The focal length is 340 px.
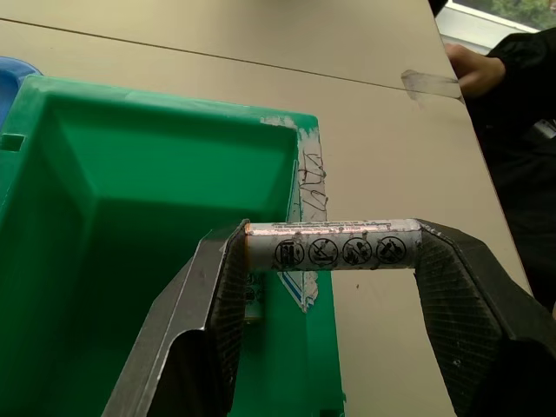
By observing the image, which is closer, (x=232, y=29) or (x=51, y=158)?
(x=51, y=158)

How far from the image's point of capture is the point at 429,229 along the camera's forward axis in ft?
0.291

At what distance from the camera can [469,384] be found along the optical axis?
0.065 m

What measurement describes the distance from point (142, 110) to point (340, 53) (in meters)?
0.230

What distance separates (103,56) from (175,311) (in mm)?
239

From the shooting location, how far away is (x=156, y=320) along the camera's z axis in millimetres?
62

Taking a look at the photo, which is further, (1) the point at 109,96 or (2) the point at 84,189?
(2) the point at 84,189

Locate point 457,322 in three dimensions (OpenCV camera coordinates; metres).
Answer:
(0.038, 0.024, 0.070)

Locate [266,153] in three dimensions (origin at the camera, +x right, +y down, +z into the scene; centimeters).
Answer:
(-0.4, -2.7, 16.7)

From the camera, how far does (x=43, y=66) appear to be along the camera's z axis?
0.222m

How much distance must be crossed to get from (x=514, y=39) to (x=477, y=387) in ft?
2.165

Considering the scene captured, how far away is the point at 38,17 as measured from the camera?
0.238 m

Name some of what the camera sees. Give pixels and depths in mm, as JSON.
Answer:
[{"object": "battery", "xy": [333, 246], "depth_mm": 93}]

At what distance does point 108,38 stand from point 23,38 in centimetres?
5.2

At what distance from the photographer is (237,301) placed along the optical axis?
0.261 feet

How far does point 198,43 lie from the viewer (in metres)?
0.271

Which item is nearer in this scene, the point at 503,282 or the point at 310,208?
the point at 503,282

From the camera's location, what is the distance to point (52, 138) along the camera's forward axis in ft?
0.471
